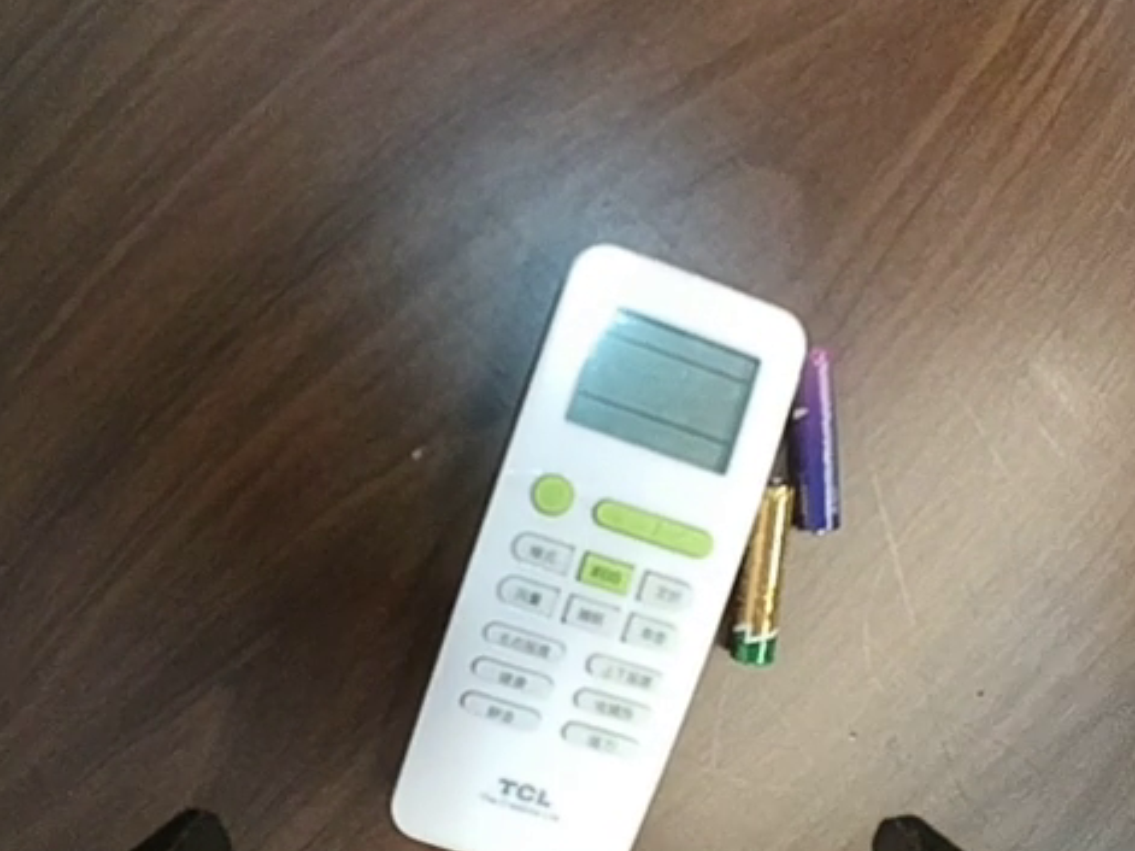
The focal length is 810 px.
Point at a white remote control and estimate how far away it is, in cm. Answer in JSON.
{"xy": [603, 567], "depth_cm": 16.8}
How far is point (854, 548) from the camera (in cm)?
18.9
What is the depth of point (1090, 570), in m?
0.19
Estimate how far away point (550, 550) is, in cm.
16.7
